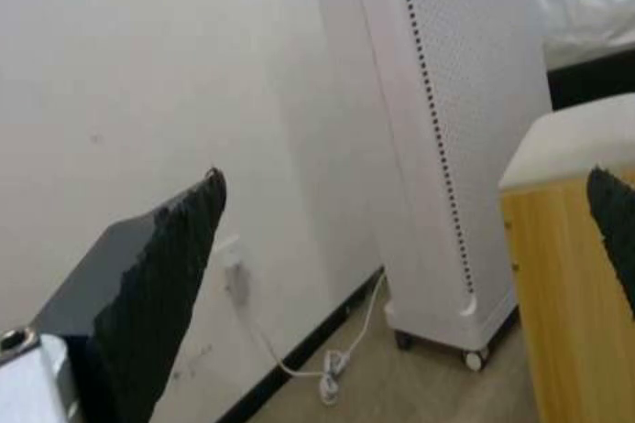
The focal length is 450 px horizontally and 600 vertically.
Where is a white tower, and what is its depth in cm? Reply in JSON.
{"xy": [426, 90], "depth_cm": 96.4}
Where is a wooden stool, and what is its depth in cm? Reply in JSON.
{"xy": [587, 272], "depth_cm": 72.1}
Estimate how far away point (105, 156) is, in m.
1.08
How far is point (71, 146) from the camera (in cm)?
103.3
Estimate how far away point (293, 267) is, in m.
1.44
